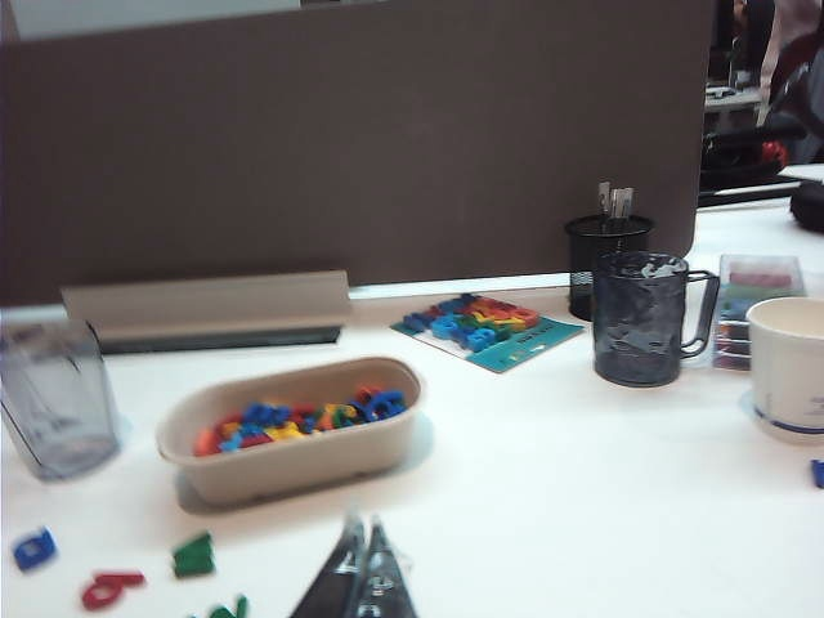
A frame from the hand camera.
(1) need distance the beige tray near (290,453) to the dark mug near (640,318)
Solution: 0.293 m.
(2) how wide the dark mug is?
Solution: 0.105 m.
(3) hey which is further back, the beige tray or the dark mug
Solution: The dark mug.
